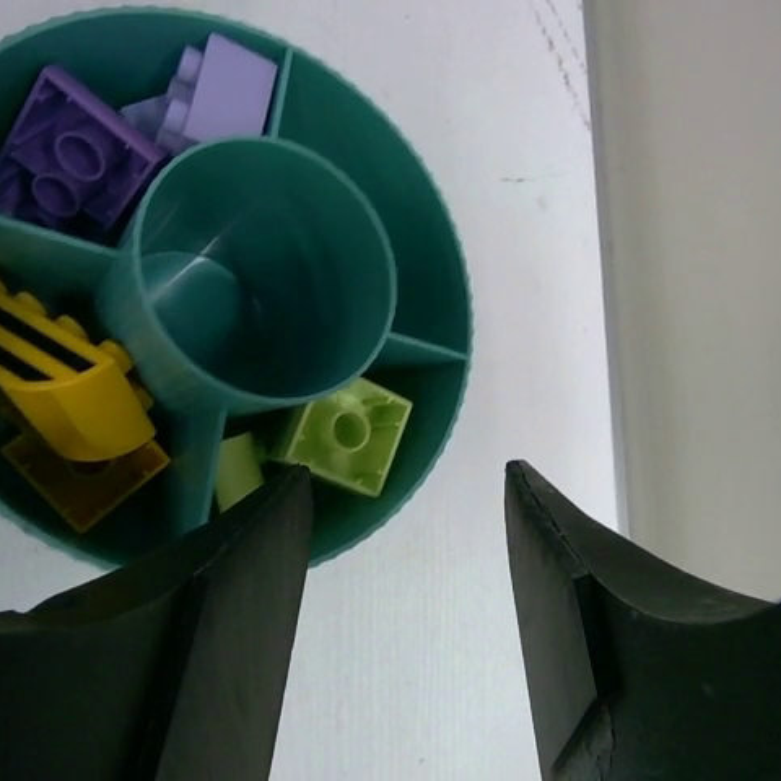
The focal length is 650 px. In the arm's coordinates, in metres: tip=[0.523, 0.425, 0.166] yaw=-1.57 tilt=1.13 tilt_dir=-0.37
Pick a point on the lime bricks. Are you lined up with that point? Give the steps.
Lime bricks: pixel (344, 431)
Spot straight below the gripper: (222, 480)
Gap right in the image: about 0.010 m
Gap up in the image: about 0.014 m
Image right, in the arm's axes = (cos(yaw), sin(yaw)) = (cos(-1.57), sin(-1.57)) = (0.001, -1.000)
Image up, in the arm's axes = (-sin(yaw), cos(yaw)) = (1.000, 0.001)
Move = gap right * image right + gap up * image up = 0.010 * (0.001, -1.000) + 0.014 * (1.000, 0.001) = (0.014, -0.010) m
Target = tip + move = (0.523, 0.425) + (0.014, -0.010) = (0.537, 0.415) m
Length of the move = sqrt(0.014^2 + (-0.010)^2) = 0.017 m
Lined up (within 0.02 m)? 0.017 < 0.02, so yes
